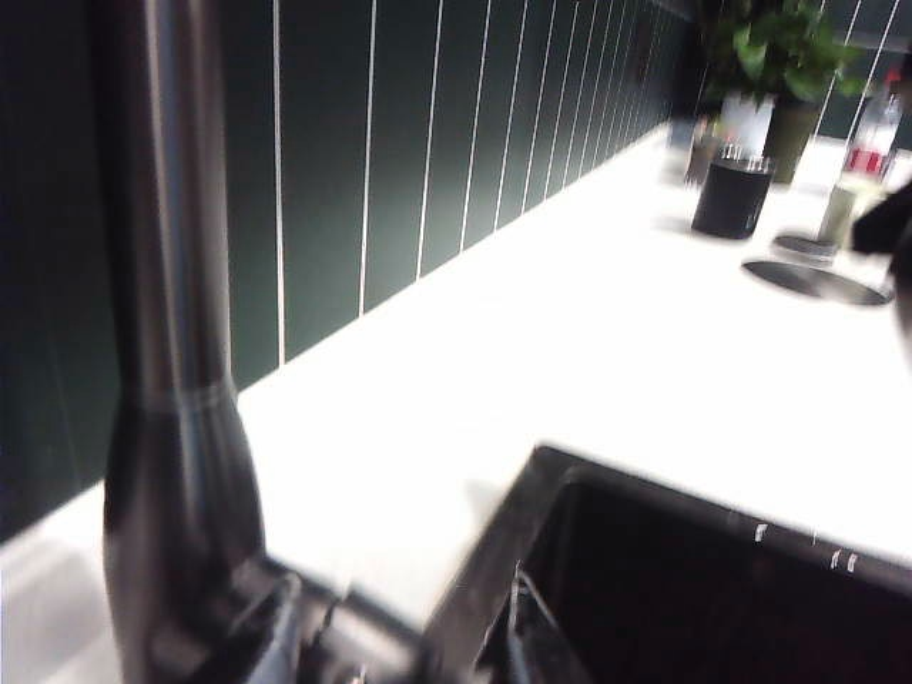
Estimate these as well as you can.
**Question:** How far up or down in the gripper frame must the TCP shift to be aligned with the faucet at pixel <207, 609> (centimeters)?
**Answer:** 5.8 cm down

**Question:** how far till the fingertips are even with the faucet at pixel <207, 609>
[centimeters]
**Answer:** approximately 4.5 cm

**Question:** Please report the left/right offset of the faucet at pixel <207, 609> from the gripper. [centimeters]
**Answer:** 5.6 cm to the left

